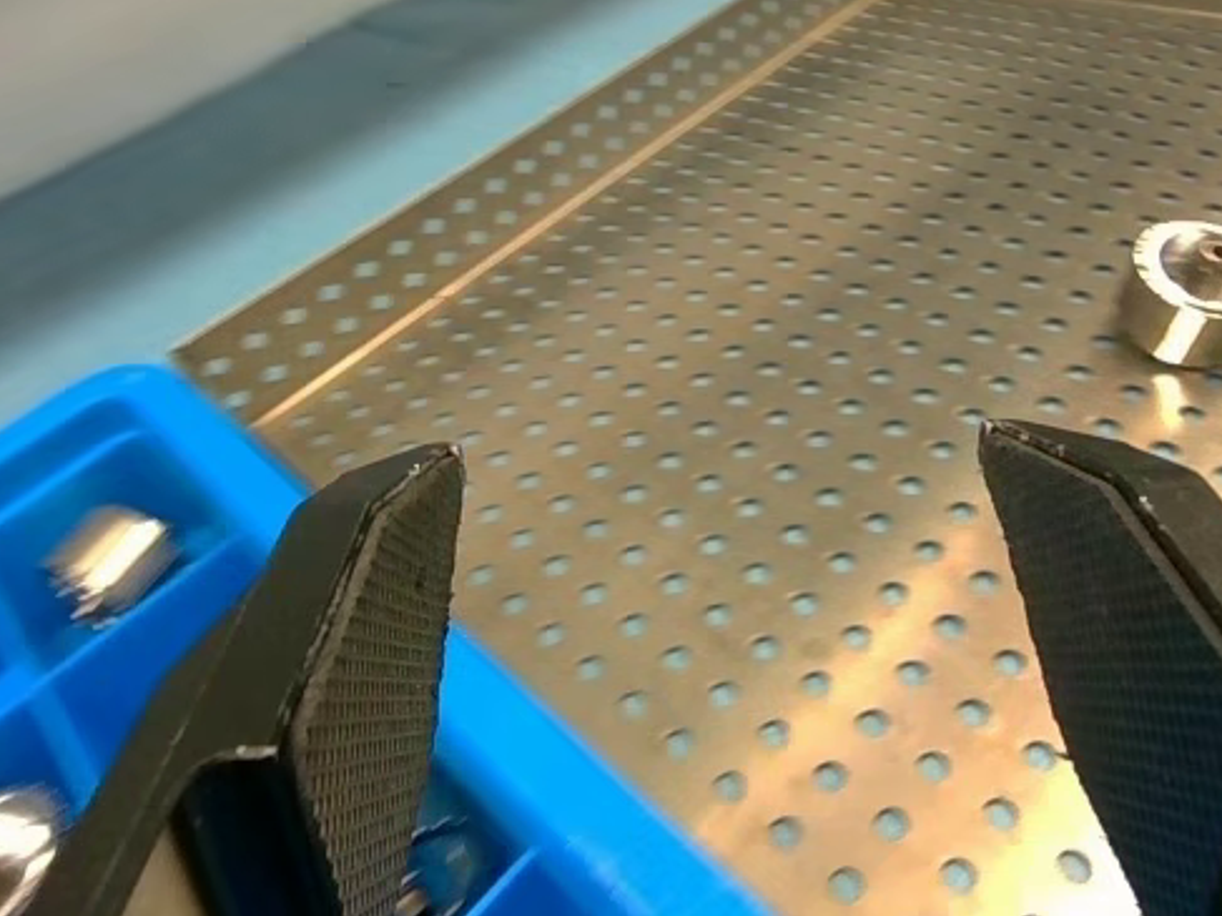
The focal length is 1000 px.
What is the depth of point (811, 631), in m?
0.22
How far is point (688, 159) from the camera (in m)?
0.39
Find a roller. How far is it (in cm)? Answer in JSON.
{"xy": [1203, 287], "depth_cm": 25.7}
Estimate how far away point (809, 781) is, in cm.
19.8
